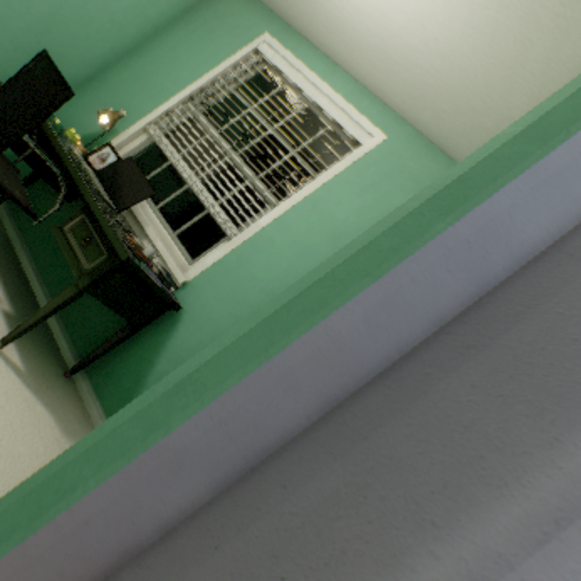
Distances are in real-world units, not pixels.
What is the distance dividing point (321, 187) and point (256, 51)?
1.30 meters

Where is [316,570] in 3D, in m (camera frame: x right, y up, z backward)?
(0.02, -0.29, -0.63)

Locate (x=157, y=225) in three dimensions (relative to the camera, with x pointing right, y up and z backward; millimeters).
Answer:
(-883, 435, -3401)

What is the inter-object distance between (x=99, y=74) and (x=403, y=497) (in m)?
4.09

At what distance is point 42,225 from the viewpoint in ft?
11.4

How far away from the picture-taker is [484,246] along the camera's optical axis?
0.83m

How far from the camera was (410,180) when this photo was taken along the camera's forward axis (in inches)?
125

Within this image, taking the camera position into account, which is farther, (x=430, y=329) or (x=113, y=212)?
(x=113, y=212)

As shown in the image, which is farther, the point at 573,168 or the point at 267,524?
the point at 573,168

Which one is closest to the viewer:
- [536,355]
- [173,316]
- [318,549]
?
[318,549]

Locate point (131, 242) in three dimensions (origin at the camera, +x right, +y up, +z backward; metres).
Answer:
(-0.83, 0.26, -2.69)

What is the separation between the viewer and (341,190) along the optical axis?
321cm

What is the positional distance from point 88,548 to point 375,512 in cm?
41

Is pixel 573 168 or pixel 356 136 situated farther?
pixel 356 136

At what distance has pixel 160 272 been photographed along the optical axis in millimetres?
2898

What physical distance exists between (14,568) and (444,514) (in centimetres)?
57

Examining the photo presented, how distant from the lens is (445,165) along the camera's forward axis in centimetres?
316

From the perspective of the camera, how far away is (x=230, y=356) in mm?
842

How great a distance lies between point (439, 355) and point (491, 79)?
2.01 metres

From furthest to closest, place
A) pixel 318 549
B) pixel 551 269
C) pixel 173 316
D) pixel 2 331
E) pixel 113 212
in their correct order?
1. pixel 173 316
2. pixel 113 212
3. pixel 2 331
4. pixel 551 269
5. pixel 318 549

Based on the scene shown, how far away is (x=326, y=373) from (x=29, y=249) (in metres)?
3.20

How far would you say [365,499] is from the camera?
670mm

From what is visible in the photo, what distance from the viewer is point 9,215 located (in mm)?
3539
